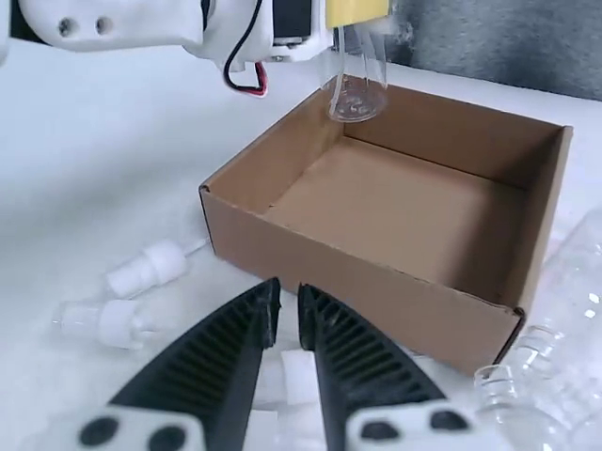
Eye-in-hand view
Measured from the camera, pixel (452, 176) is 30 centimeters away.
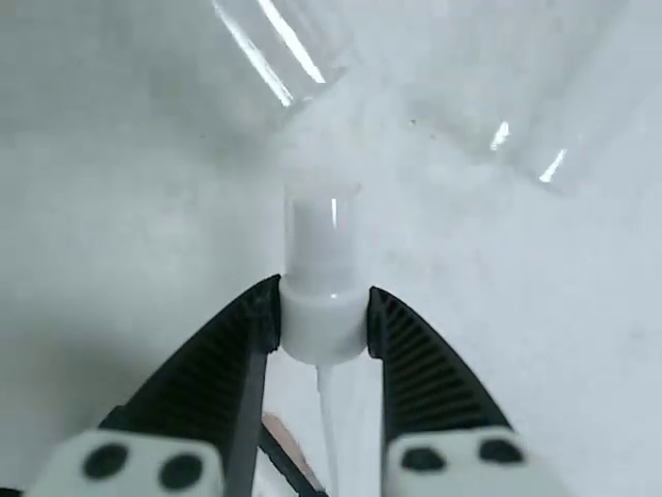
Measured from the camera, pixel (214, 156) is 17 centimeters away.
